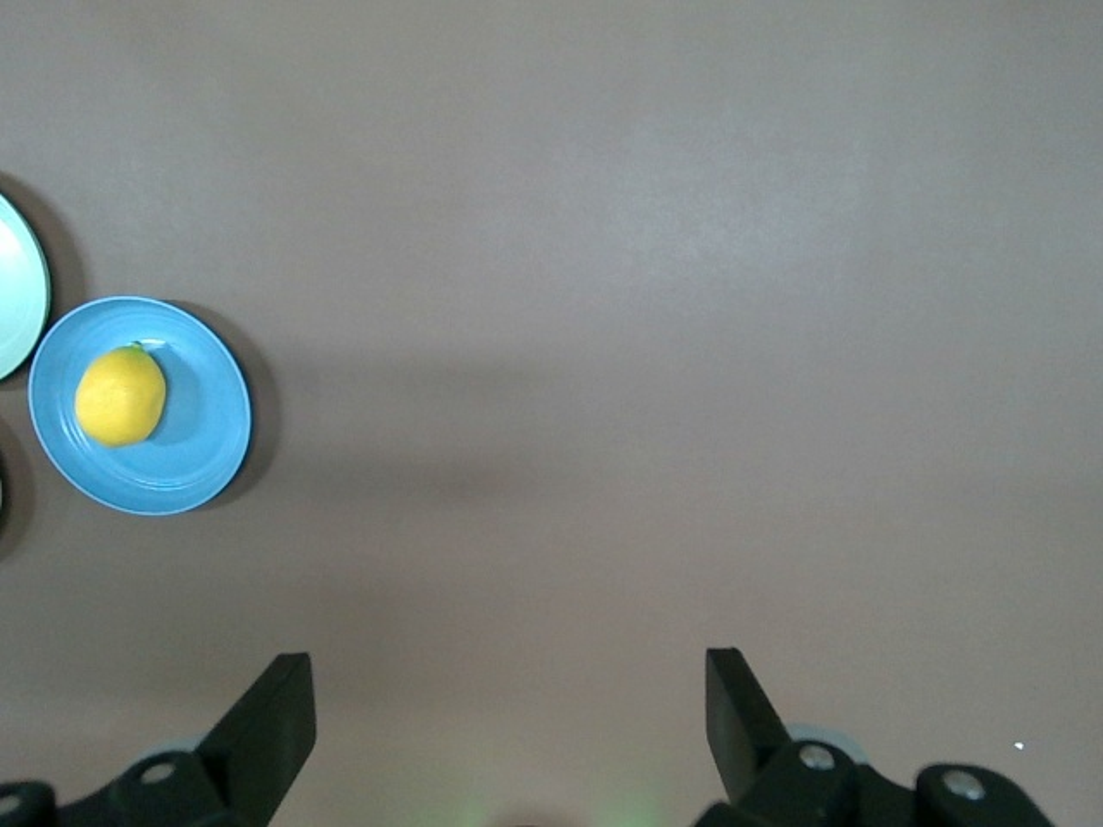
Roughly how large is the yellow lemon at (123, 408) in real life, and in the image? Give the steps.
Physical span ≈ 7.9 cm
Opposite edges: (106, 354), (135, 444)
Span in pixels = √((135 - 106)² + (444 - 354)²) = 95 px
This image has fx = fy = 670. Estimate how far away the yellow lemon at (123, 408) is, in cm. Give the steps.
Depth = focal length · physical span / span in pixels = 670 · 7.9 / 95 = 55.7 cm
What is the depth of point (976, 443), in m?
0.599
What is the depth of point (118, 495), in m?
0.612
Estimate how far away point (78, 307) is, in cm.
56.8
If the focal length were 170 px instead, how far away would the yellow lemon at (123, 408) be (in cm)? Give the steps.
Depth = focal length · physical span / span in pixels = 170 · 7.9 / 95 = 14.1 cm
